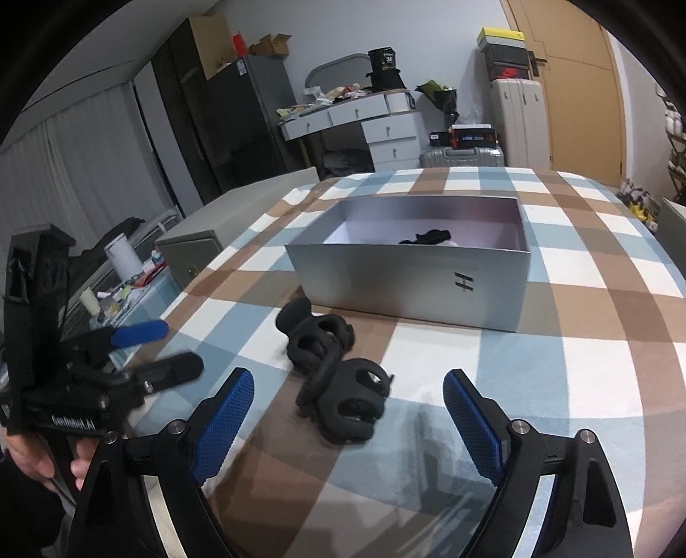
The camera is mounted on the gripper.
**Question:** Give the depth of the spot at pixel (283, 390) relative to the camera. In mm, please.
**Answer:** That's 178 millimetres.

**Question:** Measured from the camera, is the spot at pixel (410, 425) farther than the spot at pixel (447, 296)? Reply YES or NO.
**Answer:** NO

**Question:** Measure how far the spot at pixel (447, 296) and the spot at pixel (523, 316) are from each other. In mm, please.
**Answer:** I'd say 67 millimetres.

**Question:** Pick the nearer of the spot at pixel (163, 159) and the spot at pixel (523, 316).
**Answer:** Going with the spot at pixel (523, 316).

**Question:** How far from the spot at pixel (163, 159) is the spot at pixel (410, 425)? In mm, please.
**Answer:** Roughly 3465 millimetres in a straight line.

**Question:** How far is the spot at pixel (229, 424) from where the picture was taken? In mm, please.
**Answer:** It's roughly 84 millimetres from the lens.

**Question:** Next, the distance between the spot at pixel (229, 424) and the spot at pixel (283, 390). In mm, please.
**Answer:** The distance is about 95 millimetres.

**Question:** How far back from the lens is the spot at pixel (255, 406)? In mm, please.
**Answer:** Somewhere near 171 millimetres.

